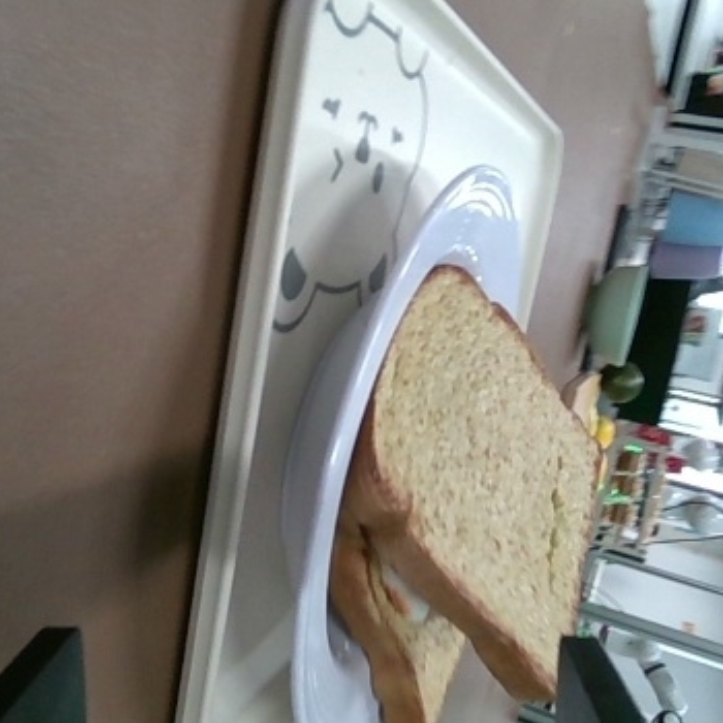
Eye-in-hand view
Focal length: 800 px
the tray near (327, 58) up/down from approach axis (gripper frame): Up by 146 millimetres
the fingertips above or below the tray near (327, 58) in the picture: Below
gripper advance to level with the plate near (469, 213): 137 millimetres
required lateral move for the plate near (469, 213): Right
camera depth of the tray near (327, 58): 228 millimetres
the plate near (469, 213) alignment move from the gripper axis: Right by 45 millimetres, up by 109 millimetres
